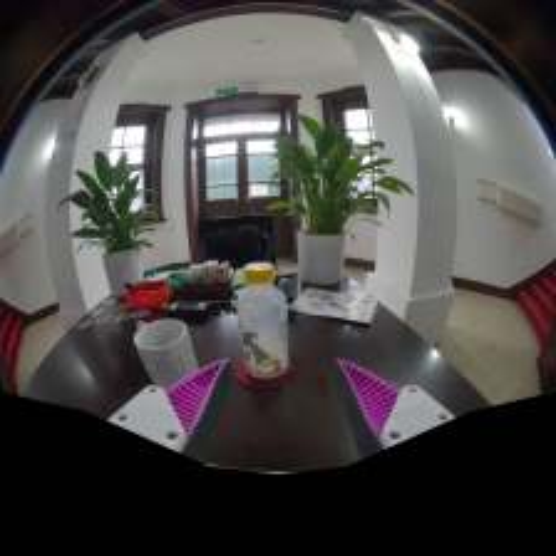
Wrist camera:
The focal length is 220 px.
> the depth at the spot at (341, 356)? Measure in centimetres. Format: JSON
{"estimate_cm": 34.8}
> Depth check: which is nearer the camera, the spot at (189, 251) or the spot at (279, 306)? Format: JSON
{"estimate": "spot at (279, 306)"}
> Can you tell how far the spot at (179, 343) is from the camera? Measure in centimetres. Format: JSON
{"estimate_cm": 27.1}
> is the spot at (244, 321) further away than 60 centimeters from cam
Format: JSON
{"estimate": false}
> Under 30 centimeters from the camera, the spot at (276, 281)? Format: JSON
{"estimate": false}
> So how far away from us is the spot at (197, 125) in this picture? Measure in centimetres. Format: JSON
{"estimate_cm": 285.9}
